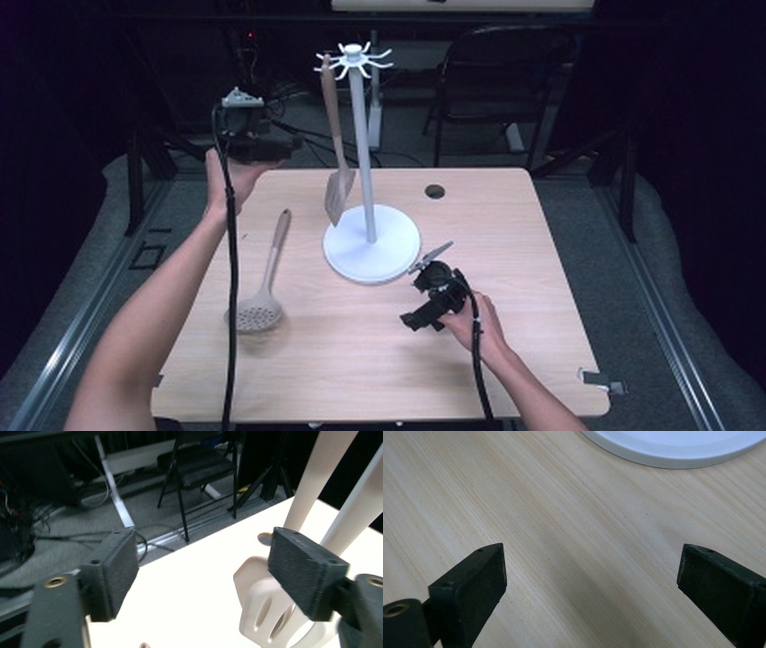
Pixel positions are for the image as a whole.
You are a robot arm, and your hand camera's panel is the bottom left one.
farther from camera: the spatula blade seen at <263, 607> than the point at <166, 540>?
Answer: no
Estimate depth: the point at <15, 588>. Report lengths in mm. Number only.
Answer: 1078
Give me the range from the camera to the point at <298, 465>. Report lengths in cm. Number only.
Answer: 135
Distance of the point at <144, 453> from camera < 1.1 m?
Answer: no
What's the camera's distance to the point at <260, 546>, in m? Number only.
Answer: 0.47
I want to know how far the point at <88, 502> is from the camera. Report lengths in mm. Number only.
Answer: 1660
